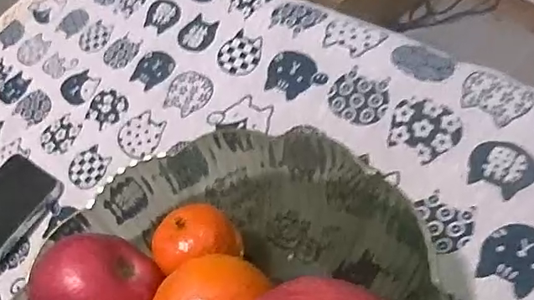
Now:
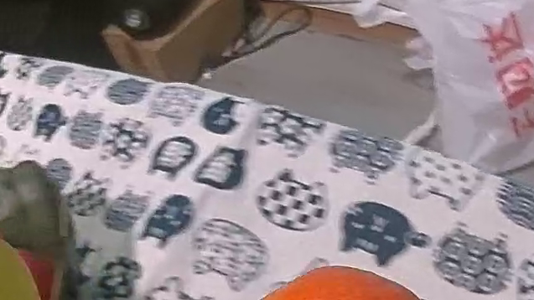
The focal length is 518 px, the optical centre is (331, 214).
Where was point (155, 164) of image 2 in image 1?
[476, 171]
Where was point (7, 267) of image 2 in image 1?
moved
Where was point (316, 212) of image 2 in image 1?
out of view
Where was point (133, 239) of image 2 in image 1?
[463, 271]
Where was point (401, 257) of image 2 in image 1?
out of view
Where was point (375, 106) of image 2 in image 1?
out of view
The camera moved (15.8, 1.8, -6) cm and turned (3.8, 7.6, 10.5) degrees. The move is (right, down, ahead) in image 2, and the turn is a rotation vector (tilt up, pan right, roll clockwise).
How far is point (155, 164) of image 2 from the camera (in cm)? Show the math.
In image 1: (476, 171)
Lens distortion: too large to triangulate
Depth by eye ≈ 33.8 cm
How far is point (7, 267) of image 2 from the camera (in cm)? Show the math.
In image 1: it moved, so can't triangulate
Depth by eye ≈ 12.8 cm
